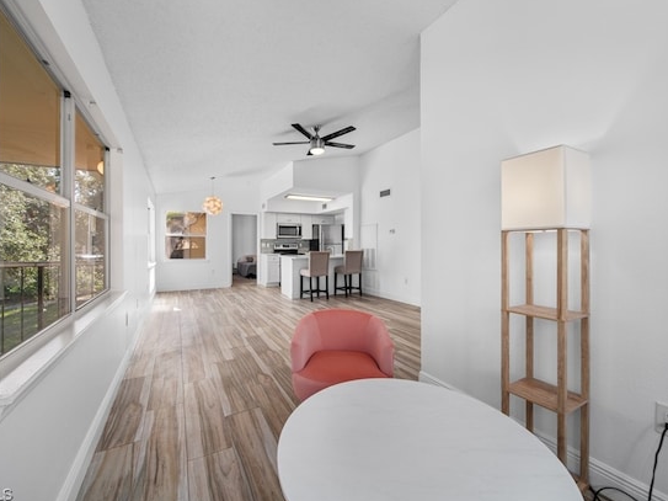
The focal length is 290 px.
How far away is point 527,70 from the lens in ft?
5.56

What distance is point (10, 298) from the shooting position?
1.11 metres

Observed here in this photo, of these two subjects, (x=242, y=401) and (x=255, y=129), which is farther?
(x=255, y=129)

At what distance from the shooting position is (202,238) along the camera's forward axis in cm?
743

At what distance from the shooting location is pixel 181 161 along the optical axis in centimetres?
473

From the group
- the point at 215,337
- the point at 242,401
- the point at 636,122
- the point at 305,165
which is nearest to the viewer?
the point at 636,122

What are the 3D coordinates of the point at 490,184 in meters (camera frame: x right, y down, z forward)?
(0.99, -0.43, 1.91)

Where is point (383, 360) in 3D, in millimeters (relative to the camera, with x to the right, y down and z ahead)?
(307, 701, 1910)

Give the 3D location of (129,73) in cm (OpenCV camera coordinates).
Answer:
(-165, -143, 226)

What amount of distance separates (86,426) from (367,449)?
1.63 metres

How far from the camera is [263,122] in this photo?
368 centimetres

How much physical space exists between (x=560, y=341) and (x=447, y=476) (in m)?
0.89

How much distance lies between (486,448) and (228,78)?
3063 mm

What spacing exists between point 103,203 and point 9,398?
2.12 m

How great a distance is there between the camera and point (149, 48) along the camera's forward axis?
202 centimetres

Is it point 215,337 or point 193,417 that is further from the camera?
point 215,337

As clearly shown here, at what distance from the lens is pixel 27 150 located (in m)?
1.27

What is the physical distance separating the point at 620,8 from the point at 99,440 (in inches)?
138

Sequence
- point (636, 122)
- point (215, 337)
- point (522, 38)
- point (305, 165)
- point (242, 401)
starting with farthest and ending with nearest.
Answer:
point (305, 165)
point (215, 337)
point (242, 401)
point (522, 38)
point (636, 122)

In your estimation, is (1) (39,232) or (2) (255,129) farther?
(2) (255,129)

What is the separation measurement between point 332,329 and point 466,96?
1.88 m

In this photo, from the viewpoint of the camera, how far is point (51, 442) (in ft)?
3.79

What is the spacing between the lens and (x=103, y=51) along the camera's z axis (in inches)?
77.6
